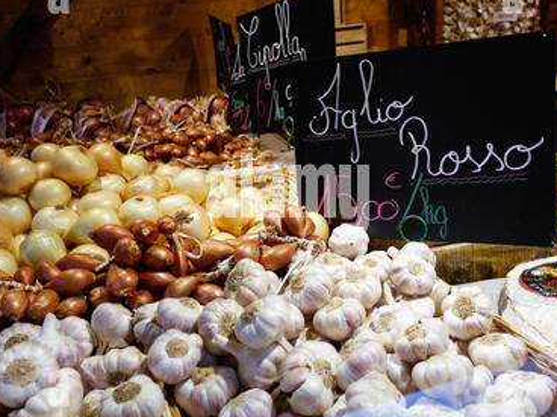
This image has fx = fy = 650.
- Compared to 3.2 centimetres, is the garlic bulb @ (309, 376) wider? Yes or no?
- yes
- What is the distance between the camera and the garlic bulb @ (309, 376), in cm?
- 53.5 centimetres
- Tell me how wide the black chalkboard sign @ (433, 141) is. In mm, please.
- 283 millimetres
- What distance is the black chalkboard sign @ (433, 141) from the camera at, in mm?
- 710 millimetres
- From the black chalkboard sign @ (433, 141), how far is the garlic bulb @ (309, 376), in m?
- 0.312 metres
